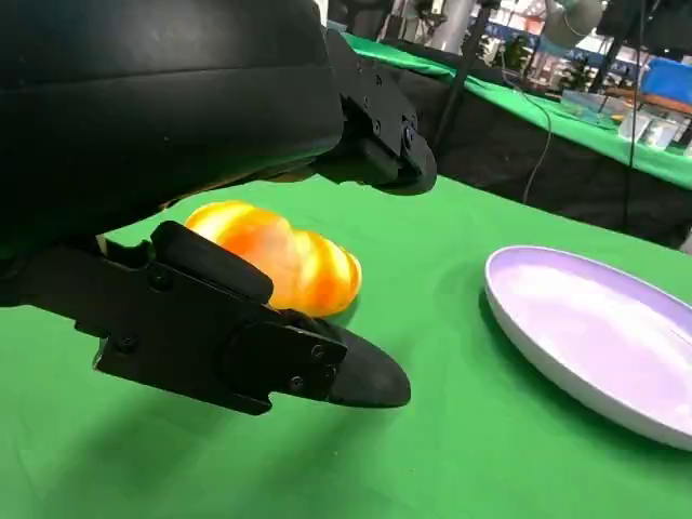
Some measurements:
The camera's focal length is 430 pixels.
Where along the depth axis is the spot at (x=530, y=318), counting from the camera, in centimeters? Answer: 31.3 cm
Camera distance of the spot at (x=570, y=484), in centimeters? Answer: 19.2 cm
Which one is more in the foreground, the spot at (x=302, y=202) or the spot at (x=642, y=441)? Answer: the spot at (x=642, y=441)
As seen in the photo, which lies farther from the camera: the spot at (x=623, y=372) or the spot at (x=667, y=204)? Answer: the spot at (x=667, y=204)
Give me the range from the camera to the spot at (x=613, y=47). [centimeters] Answer: 217.0 cm
